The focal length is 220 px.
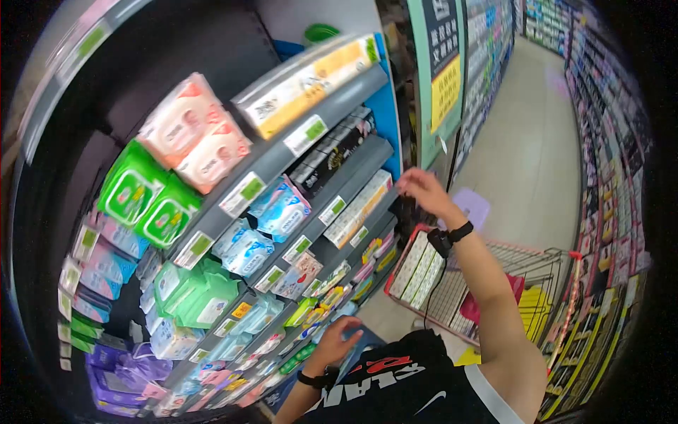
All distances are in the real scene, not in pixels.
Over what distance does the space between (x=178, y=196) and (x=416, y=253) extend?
0.87m

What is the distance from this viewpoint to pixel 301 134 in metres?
0.37

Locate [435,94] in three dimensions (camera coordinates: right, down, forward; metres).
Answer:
(0.326, -0.325, 0.535)

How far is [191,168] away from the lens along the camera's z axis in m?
0.29

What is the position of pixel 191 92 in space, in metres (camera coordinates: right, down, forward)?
(-0.189, -0.154, 0.229)

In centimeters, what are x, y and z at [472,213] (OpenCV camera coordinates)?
(81.1, 6.1, 101.5)

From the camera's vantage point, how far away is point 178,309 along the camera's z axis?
1.301ft

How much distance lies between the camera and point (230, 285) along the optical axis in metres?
0.47

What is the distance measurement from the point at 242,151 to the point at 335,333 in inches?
17.04

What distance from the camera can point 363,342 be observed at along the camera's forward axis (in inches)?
48.62

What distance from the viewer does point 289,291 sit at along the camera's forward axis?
620mm

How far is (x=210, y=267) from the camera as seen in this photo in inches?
18.17

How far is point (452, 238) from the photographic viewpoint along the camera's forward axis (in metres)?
0.41

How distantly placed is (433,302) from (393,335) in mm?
528

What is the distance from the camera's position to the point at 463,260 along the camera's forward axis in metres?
0.38
